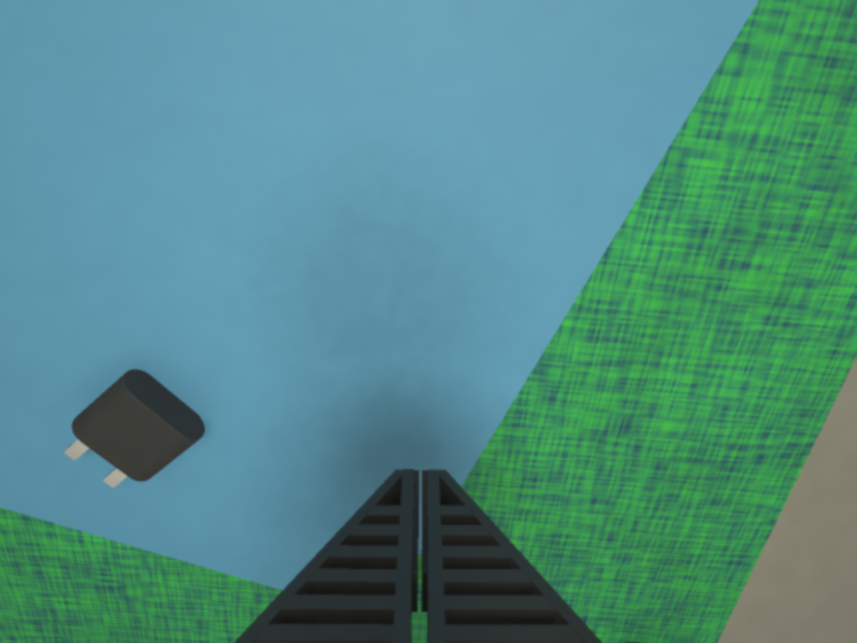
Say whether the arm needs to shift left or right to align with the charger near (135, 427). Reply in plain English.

Confirmed: left.

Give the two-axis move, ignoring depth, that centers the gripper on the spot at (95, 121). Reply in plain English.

Move 12.3 cm left and 7.2 cm up.

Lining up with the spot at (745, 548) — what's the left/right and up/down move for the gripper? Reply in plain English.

The offset is 17.9 cm right and 15.3 cm down.

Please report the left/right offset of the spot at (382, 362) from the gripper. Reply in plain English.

Looks like 1.9 cm left.

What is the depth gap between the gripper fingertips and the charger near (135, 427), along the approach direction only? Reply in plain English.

10.1 cm.

